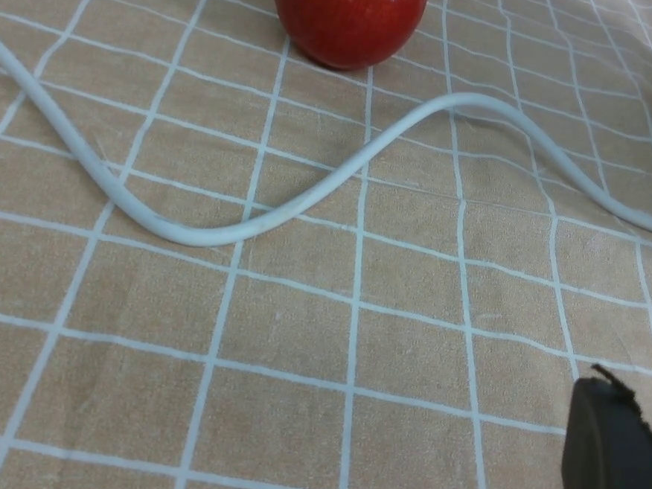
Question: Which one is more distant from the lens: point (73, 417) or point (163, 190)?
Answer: Point (163, 190).

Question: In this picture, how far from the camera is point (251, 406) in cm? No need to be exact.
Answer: 21 centimeters.

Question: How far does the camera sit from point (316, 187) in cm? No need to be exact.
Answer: 28 centimeters.

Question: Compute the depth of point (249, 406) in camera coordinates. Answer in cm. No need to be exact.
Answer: 21 centimeters.

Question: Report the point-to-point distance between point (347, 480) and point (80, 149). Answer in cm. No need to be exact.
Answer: 15 centimeters.

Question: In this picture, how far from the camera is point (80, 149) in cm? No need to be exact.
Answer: 25 centimeters.

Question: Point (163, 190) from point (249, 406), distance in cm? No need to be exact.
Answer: 9 centimeters.

